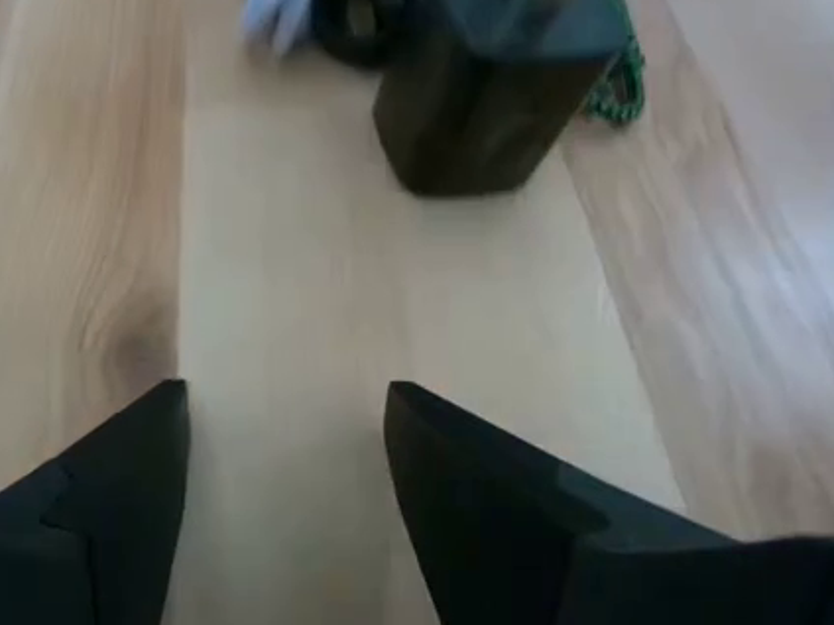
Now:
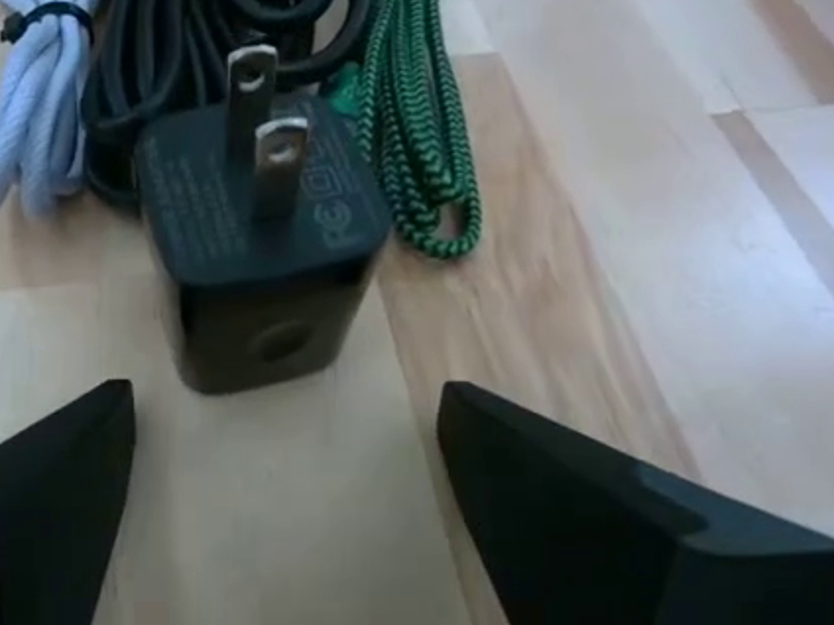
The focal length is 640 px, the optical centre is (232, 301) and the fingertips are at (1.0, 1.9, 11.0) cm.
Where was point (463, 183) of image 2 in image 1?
[635, 59]
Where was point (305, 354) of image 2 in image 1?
[515, 167]
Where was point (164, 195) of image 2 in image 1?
[450, 1]
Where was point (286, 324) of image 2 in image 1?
[525, 120]
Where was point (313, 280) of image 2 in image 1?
[563, 74]
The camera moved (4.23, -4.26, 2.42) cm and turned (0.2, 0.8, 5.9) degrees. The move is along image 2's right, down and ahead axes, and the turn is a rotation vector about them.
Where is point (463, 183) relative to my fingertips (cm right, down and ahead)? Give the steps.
In image 1: (635, 59)
Lens distortion: small
With the camera's turn undone = (635, 59) rotated by (-0.2, -0.8, -5.9) degrees = (596, 24)
Disparity in y = 24 − 183 = -159 px
Pixels from centre = 24 − 301 = -277 px
Depth = (focal length × move down − pixels from centre × move ahead) / disparity = (640 × (-4.26) − (-277) × 2.42) / (-159) = (-2726.4 − (-670.34)) / (-159) = -2056.06 / (-159) = 12.9 cm
Right of the camera = (x − centre x) × depth / focal length = (463 − 232) × 12.9 / 640 = 4.7 cm
Down from the camera = (y − centre y) × depth / focal length = (183 − 301) × 12.9 / 640 = -2.4 cm
From the fingertips = (right, down, depth) − fingertips = (4.7, -2.4, 12.9) − (1.0, 1.9, 11.0) = (3.7, -4.3, 1.9) cm
Between the fingers? no
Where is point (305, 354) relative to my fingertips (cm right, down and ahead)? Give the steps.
In image 1: (515, 167)
Lens distortion: small
With the camera's turn undone = (515, 167) rotated by (-0.2, -0.8, -5.9) degrees = (489, 142)
Disparity in y = 142 − 354 = -212 px
Pixels from centre = 142 − 301 = -159 px
Depth = (focal length × move down − pixels from centre × move ahead) / disparity = (640 × (-4.26) − (-159) × 2.42) / (-212) = (-2726.4 − (-384.78)) / (-212) = -2341.62 / (-212) = 11.0 cm
Right of the camera = (x − centre x) × depth / focal length = (305 − 232) × 11.0 / 640 = 1.3 cm
Down from the camera = (y − centre y) × depth / focal length = (354 − 301) × 11.0 / 640 = 0.9 cm
From the fingertips = (right, down, depth) − fingertips = (1.3, 0.9, 11.0) − (1.0, 1.9, 11.0) = (0.3, -1.0, 0.0) cm
Between the fingers? yes
